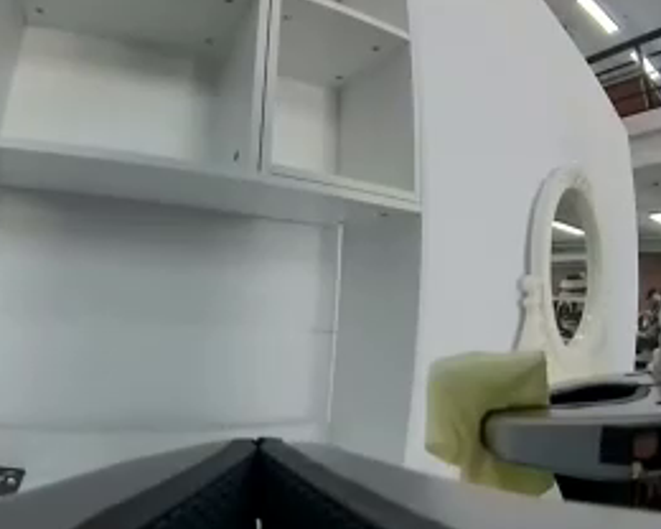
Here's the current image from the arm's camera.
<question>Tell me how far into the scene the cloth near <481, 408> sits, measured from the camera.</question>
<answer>201 millimetres.</answer>
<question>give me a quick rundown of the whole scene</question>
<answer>A white shelving unit with empty cubbies fills the left side, next to a plain white partition. On the right there's a white-framed oval mirror, and below it a grey arm-like device holding a piece of fabric. Behind the partition is a larger indoor space with ceiling lights.</answer>
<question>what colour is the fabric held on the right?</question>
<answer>It's a pale yellow-green.</answer>
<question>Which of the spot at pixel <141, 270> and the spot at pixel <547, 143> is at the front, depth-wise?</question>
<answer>The spot at pixel <141, 270>.</answer>
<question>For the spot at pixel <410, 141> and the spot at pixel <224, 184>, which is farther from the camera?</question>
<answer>The spot at pixel <410, 141>.</answer>
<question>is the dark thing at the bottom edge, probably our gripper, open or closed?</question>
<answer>It looks closed, with the two dark halves meeting in the middle.</answer>
